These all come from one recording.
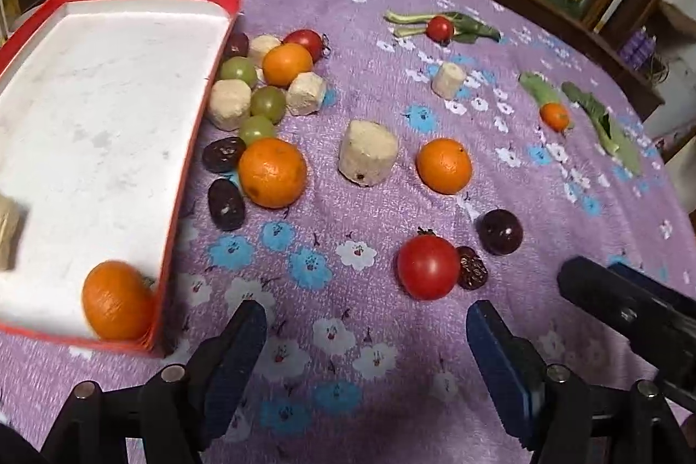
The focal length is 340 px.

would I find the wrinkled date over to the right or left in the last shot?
right
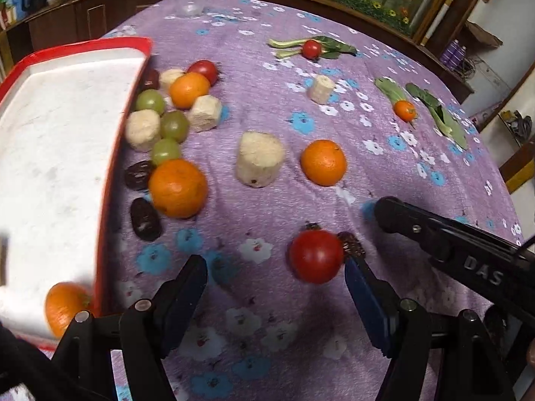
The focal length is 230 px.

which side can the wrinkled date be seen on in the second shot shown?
left
